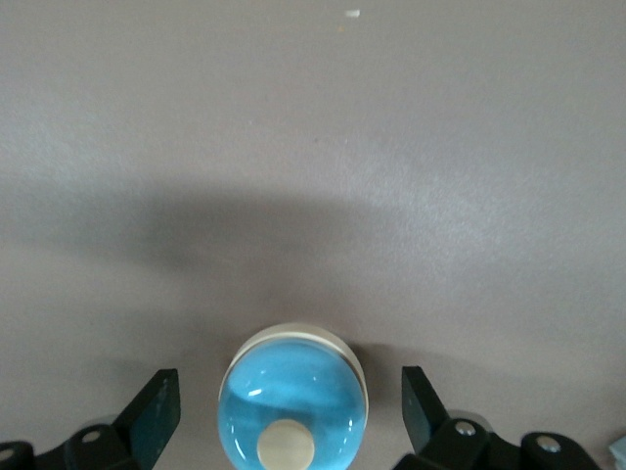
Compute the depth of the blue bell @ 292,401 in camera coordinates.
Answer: 13.7 cm
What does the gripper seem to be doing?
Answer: It seems to be reaching for the round object between its open jaws, perhaps to press it or pick it up.
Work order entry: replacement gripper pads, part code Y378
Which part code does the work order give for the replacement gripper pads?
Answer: The part code given is Y378.
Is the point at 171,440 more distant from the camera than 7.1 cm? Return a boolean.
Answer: true
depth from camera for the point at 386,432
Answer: 16.7 cm
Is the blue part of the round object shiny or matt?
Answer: It is shiny, with small bright reflections on it.
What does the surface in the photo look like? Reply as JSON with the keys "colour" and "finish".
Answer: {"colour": "grey", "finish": "smooth with a slight sheen"}
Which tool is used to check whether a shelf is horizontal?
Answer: A spirit level
